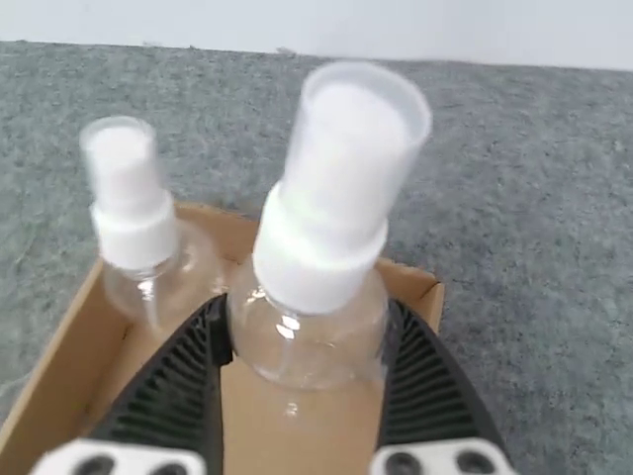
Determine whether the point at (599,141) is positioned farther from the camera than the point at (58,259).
Yes

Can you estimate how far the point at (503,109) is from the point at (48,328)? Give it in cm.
34.6 cm

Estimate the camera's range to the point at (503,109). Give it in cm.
34.7 cm

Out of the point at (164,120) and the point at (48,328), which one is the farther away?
The point at (164,120)

